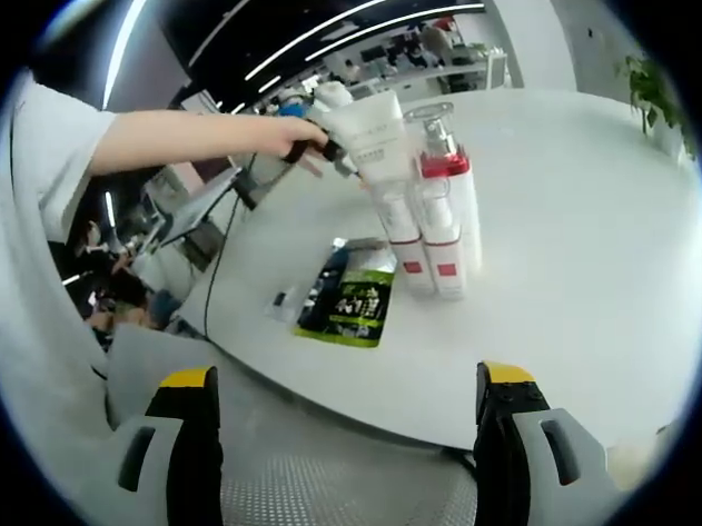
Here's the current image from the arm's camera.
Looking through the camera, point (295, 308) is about 31.1cm away.
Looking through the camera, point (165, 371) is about 23.7cm away.
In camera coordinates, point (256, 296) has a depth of 37.3cm.
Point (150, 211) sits 106.1cm from the camera.
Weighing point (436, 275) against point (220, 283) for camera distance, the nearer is point (436, 275).
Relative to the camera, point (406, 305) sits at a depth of 23.9cm.
